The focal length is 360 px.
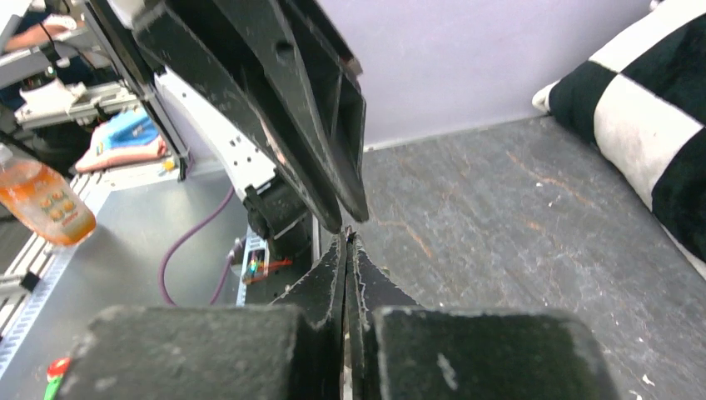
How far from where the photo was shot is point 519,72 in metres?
0.75

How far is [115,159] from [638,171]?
3.388ft

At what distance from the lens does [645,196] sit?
0.52 metres

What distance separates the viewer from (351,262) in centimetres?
11.1

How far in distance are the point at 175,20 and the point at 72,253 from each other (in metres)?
0.71

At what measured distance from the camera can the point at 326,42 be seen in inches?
7.09

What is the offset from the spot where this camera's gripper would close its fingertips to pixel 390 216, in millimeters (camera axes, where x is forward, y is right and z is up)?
(464, 68, -9)

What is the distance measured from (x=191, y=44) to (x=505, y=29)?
0.70 meters

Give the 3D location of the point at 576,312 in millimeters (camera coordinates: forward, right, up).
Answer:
(447, 282, -140)

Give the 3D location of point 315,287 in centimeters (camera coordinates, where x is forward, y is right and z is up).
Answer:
(9.0, -0.9, -2.2)

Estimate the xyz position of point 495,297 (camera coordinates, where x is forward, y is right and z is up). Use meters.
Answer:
(0.480, 0.193, -0.128)

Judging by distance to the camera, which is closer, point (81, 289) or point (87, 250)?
point (81, 289)

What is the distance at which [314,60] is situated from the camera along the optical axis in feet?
0.58

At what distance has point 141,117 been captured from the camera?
0.90 m

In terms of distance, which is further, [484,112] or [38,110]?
[38,110]

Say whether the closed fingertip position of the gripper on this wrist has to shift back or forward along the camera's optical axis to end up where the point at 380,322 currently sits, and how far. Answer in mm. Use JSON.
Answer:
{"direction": "back", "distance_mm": 115}

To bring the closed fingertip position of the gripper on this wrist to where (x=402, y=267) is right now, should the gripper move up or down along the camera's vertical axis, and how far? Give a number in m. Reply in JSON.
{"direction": "down", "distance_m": 0.082}

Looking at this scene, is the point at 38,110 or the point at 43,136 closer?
the point at 38,110

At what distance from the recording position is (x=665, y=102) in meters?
0.46

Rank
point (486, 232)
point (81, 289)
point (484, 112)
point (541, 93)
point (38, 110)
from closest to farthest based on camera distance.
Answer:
point (486, 232) < point (81, 289) < point (541, 93) < point (484, 112) < point (38, 110)

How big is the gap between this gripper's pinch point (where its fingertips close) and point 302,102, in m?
0.06

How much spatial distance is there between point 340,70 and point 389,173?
0.51 m

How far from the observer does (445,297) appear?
19.34 inches

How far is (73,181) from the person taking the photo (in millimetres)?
842

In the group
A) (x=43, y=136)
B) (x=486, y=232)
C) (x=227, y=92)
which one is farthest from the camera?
(x=43, y=136)

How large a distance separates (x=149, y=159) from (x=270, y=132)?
2.698ft

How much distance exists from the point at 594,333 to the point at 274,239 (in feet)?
1.41
